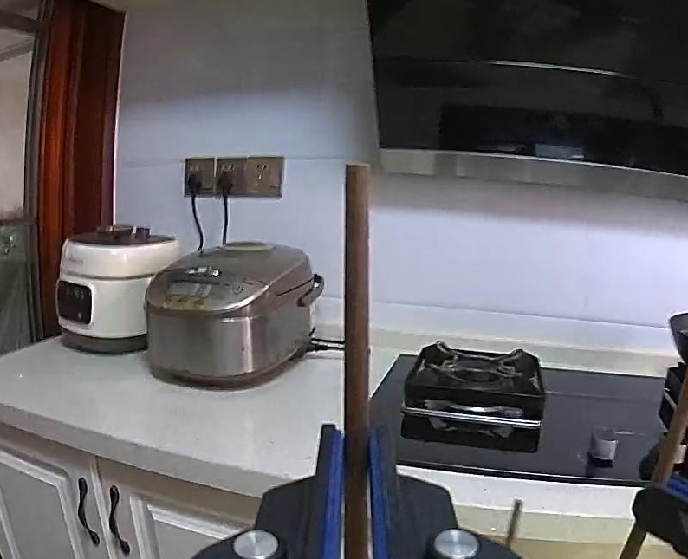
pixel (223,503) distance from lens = 65.8 cm.
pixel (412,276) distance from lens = 113.6 cm.
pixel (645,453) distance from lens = 62.1 cm.
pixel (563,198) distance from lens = 102.6 cm.
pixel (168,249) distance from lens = 107.6 cm.
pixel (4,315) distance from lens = 116.6 cm.
